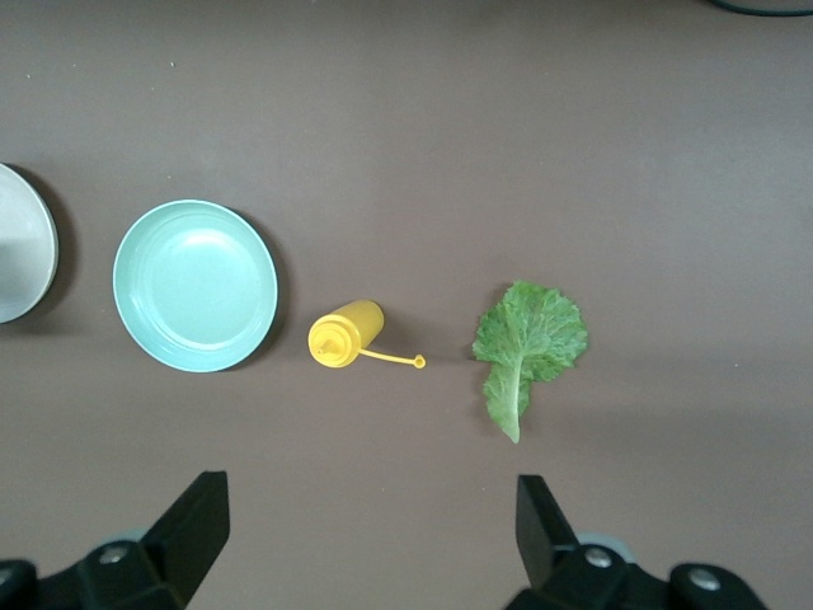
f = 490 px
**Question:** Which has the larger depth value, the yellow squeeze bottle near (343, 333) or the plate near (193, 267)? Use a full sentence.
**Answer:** From the camera's viewpoint, the farther of the yellow squeeze bottle near (343, 333) and the plate near (193, 267) is the plate.

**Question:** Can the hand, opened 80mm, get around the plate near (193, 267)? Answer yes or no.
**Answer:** No.

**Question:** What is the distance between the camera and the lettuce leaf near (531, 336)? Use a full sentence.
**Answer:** From the lens, the lettuce leaf near (531, 336) is about 537mm away.

